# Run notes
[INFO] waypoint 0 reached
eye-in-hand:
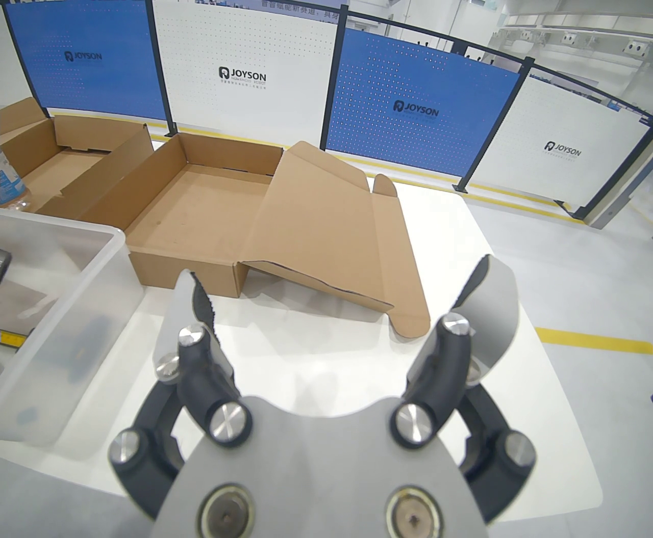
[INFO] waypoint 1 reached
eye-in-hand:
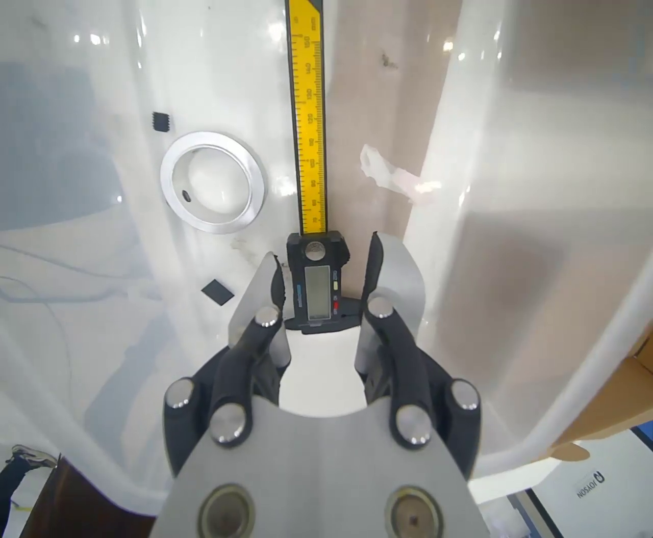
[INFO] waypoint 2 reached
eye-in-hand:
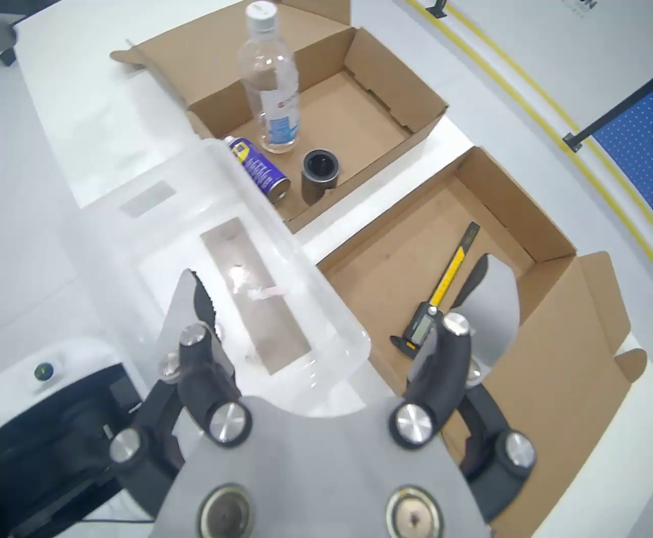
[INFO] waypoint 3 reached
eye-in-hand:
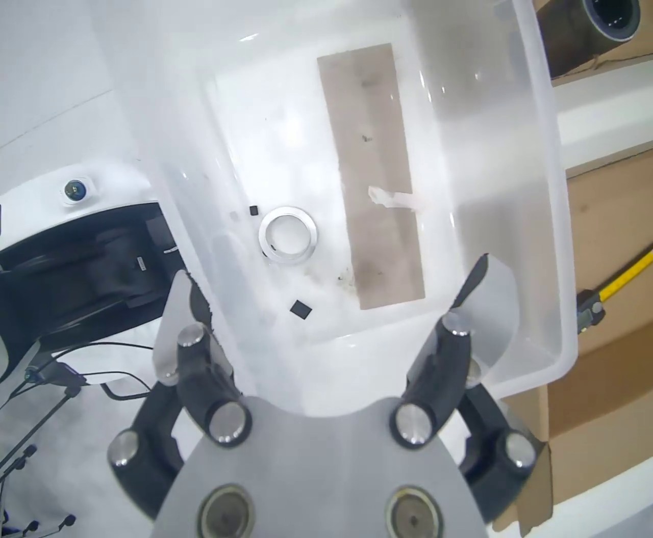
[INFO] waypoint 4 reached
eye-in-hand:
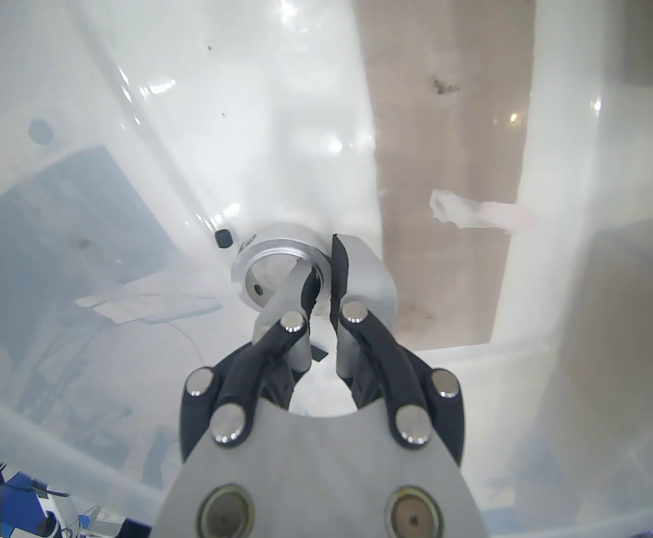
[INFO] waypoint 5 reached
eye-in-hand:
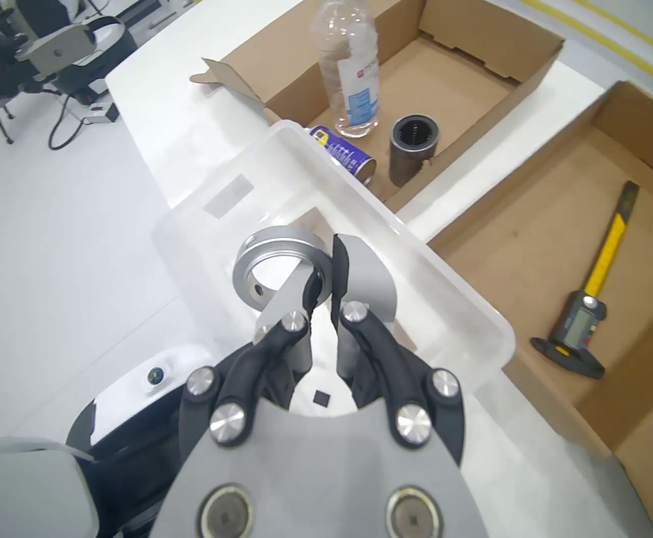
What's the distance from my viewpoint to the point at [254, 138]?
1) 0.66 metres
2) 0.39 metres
2
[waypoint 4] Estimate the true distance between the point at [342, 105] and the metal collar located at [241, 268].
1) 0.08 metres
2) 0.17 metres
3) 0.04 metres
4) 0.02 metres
1
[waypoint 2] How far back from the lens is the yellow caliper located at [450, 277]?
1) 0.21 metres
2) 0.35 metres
2
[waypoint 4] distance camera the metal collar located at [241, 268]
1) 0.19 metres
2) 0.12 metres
2
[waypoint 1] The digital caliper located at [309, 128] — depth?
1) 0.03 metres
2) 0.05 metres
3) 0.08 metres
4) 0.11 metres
4
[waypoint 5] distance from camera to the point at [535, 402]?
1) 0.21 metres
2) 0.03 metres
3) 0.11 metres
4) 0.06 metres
1
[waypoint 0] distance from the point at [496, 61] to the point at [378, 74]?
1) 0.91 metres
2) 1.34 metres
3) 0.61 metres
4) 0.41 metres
1
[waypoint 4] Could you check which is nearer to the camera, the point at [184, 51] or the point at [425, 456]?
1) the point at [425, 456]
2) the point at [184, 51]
1
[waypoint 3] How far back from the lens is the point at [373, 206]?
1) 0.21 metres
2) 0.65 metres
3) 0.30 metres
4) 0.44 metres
1
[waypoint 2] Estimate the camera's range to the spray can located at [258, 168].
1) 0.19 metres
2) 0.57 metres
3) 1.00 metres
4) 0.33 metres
4
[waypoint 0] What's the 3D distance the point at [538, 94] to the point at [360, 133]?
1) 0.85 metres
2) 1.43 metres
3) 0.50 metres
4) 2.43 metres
2
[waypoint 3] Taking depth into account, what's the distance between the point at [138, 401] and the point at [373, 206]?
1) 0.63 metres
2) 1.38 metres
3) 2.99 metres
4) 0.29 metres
2
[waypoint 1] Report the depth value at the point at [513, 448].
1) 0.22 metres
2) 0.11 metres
2
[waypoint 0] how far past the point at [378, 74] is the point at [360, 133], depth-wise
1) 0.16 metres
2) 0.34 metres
2
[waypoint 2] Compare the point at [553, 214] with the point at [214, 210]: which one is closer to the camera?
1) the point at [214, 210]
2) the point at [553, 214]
1
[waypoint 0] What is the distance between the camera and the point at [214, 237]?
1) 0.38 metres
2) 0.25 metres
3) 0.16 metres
1
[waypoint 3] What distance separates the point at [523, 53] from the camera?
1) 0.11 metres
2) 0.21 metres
1
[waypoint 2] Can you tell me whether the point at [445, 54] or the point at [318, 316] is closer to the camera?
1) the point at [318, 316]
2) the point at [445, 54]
1
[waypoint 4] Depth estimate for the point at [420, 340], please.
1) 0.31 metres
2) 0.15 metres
2
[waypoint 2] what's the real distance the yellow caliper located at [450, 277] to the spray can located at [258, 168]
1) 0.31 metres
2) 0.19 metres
1
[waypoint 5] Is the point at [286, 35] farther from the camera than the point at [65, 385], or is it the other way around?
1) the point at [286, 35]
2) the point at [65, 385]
2
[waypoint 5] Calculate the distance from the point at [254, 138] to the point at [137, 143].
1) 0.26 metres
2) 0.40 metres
1
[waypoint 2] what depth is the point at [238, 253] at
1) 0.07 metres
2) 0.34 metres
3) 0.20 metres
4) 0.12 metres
2
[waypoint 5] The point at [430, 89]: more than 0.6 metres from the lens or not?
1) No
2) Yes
1
